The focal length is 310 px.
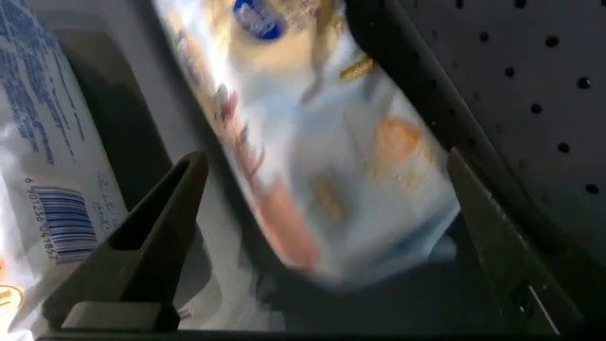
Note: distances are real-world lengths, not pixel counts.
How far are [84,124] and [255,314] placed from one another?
0.146 meters

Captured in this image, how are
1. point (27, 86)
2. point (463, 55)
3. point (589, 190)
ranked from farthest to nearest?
point (463, 55) → point (589, 190) → point (27, 86)

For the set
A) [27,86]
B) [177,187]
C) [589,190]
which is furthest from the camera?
[589,190]

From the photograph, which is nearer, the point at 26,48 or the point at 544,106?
the point at 26,48

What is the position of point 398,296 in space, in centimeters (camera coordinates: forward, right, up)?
(21.6, 6.8, -8.8)

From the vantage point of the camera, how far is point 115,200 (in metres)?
0.161

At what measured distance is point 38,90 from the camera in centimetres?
13.0

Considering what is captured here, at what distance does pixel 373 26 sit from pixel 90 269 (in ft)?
0.883

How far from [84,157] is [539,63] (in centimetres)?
25.1

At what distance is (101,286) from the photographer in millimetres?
67

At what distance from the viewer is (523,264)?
0.077 m

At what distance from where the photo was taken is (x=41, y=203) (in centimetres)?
10.4

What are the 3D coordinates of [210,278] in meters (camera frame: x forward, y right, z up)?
(0.196, -0.057, -0.068)

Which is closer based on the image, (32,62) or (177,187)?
(177,187)

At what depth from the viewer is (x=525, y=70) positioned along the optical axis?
0.619 feet

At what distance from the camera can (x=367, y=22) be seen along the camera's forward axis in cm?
26.9

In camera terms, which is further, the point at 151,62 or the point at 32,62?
the point at 151,62

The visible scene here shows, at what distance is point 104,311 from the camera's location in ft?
0.202

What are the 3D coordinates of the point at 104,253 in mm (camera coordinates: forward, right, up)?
(74, -47, -20)

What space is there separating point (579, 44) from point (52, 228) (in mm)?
255

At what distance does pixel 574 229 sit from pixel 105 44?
34.0 centimetres

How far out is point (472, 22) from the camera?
0.685ft
